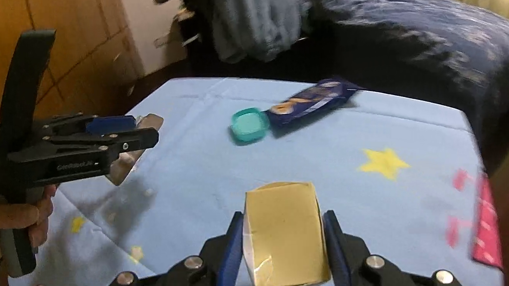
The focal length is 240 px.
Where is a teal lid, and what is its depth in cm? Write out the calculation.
Pixel: (248, 125)
Opposite edges: (230, 131), (268, 120)
Size in pixels = sqrt((268 - 230)^2 + (131 - 120)^2) = 40 px
True size ≈ 4.8 cm
Depth = focal length * true size / size in pixels = 240 * 4.8 / 40 = 28.8 cm
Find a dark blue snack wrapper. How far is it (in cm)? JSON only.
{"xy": [312, 106], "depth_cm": 28.8}
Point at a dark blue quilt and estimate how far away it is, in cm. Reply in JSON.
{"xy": [419, 17], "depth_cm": 49.2}
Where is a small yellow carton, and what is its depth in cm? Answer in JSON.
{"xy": [285, 235], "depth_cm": 10.5}
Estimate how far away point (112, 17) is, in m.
1.038
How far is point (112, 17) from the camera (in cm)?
104.2
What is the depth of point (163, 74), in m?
1.912
